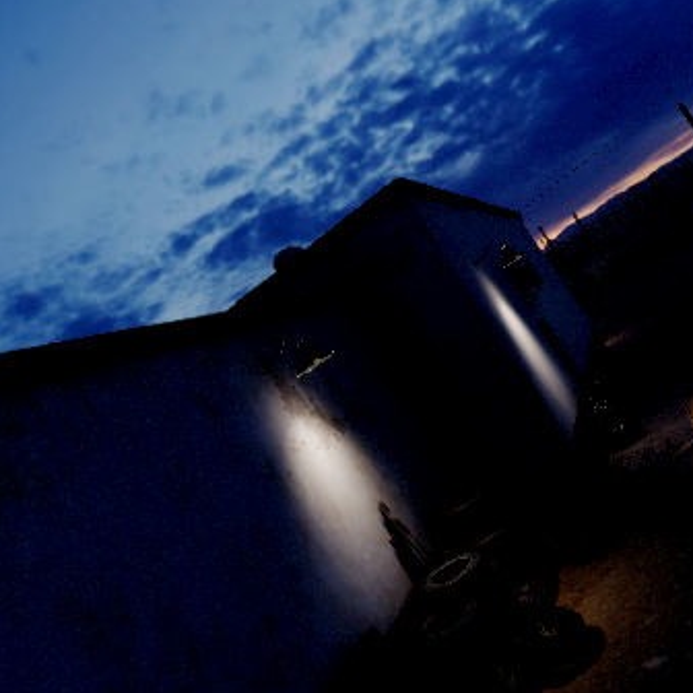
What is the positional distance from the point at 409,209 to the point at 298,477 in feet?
14.8

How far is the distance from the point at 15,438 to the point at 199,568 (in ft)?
5.18

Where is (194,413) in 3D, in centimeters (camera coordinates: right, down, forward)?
(-131, 59, 554)

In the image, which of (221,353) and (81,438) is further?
(221,353)

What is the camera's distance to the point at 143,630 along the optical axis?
3.98 metres

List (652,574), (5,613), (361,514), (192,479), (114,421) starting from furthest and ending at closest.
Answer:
1. (361,514)
2. (652,574)
3. (192,479)
4. (114,421)
5. (5,613)

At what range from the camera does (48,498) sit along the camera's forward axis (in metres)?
3.92

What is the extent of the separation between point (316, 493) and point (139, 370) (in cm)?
219

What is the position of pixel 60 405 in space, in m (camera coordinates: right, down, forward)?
(-1.98, 0.42, 4.39)

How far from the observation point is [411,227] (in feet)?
30.4

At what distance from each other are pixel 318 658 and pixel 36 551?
2.50 metres

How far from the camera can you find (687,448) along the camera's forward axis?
8.90m

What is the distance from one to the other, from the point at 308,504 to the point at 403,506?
1.90 meters

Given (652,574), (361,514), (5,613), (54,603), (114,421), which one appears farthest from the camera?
(361,514)

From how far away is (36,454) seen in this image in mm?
4014

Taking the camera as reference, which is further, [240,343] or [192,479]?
[240,343]

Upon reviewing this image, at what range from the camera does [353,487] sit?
23.1ft

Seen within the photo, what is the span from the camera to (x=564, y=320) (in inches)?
631

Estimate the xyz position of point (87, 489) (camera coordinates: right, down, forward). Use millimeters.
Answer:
(-1709, 954, 4198)

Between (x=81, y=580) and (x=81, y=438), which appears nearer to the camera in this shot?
(x=81, y=580)

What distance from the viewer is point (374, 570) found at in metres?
6.50

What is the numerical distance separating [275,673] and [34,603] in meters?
1.93

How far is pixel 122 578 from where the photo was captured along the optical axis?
406 centimetres
